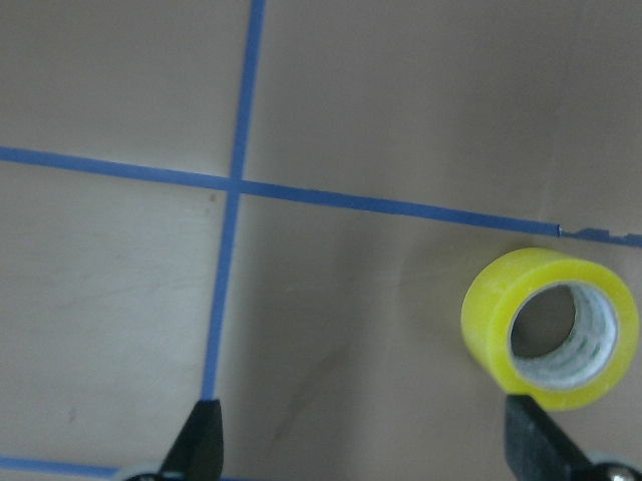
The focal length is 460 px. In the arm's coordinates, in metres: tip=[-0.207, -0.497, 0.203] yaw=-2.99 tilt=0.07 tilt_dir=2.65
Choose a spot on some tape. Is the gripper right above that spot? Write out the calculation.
Tape: at (567, 378)
Spot straight below the gripper: (325, 277)
Offset right in the image ≈ 0.183 m
Offset up in the image ≈ -0.075 m
Image right, in the arm's axes = (cos(yaw), sin(yaw)) = (cos(-2.99), sin(-2.99)) = (-0.989, -0.151)
Image up, in the arm's axes = (-sin(yaw), cos(yaw)) = (0.151, -0.989)
Move = offset right × image right + offset up × image up = 0.183 × (-0.989, -0.151) + (-0.075) × (0.151, -0.989) = (-0.192, 0.047) m
Goal = tip + move = (-0.207, -0.497) + (-0.192, 0.047) = (-0.399, -0.450) m
Length of the move = √((-0.192)² + 0.047²) = 0.198 m
Lined up (within 0.02 m)? 0.198 ≥ 0.02, so no
